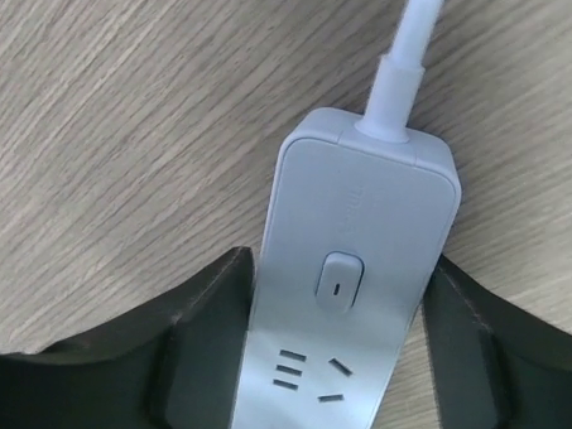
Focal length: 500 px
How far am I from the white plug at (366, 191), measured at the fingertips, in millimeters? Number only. 40
